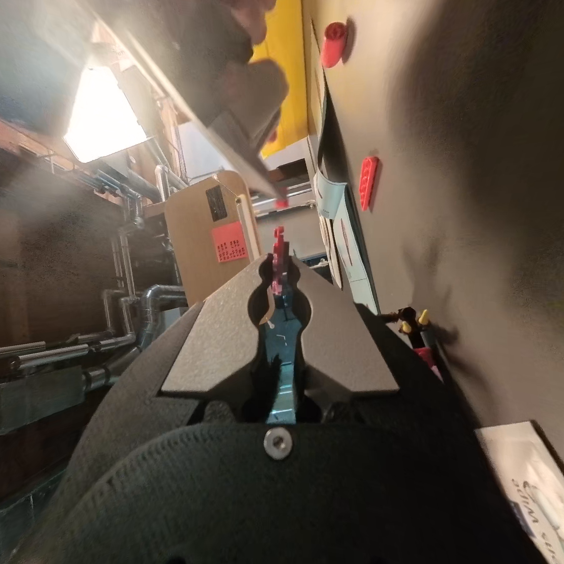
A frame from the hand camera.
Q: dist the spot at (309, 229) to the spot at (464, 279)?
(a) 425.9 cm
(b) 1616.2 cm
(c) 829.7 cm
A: (a)
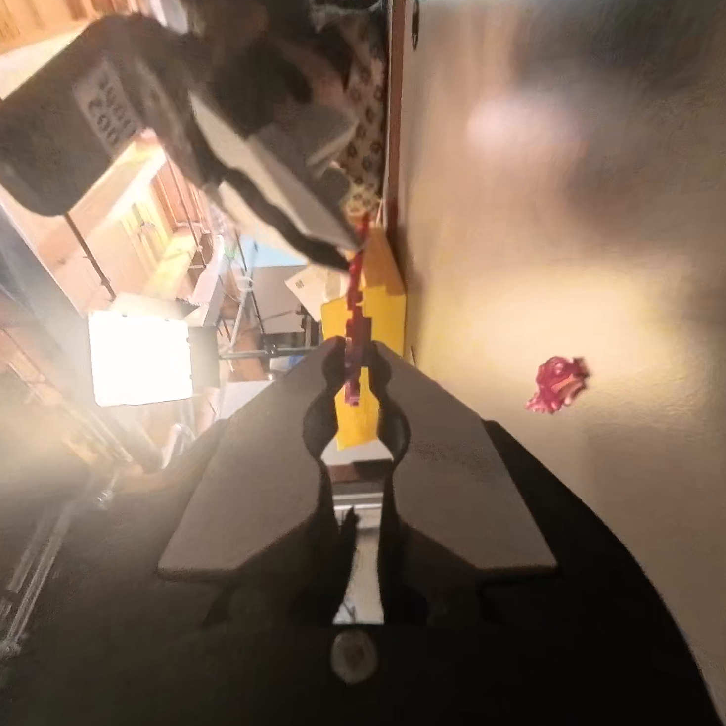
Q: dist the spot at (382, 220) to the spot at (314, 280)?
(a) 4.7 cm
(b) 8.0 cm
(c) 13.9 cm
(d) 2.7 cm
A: (c)
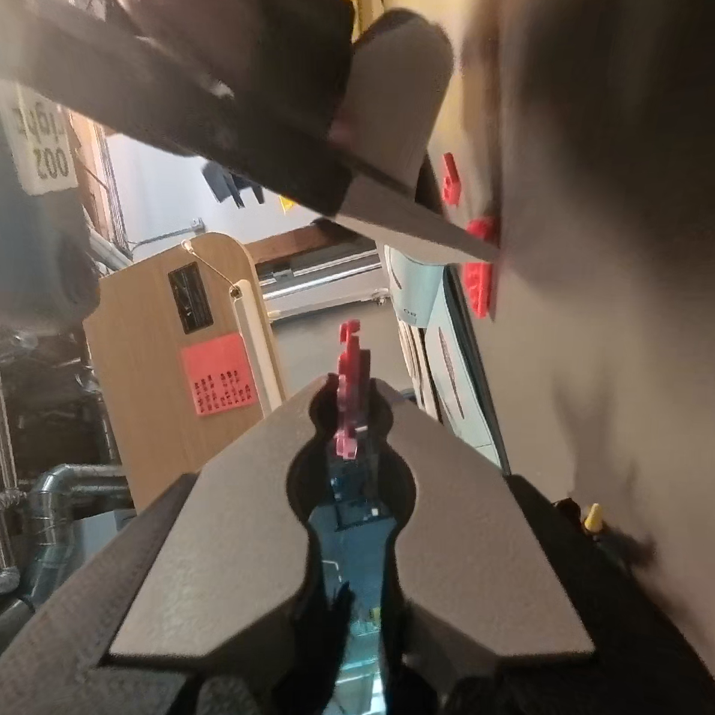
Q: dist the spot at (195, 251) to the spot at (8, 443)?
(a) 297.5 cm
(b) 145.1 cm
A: (a)
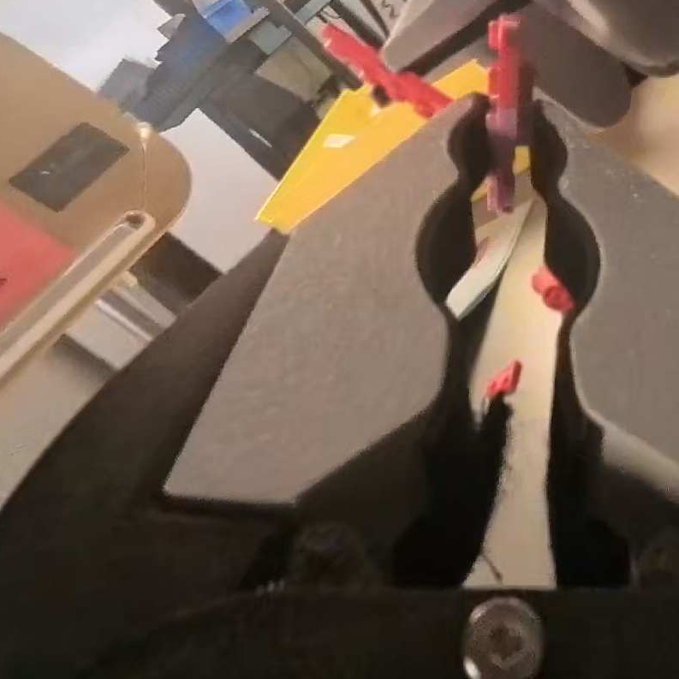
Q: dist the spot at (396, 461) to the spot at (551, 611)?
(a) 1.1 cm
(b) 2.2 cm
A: (b)
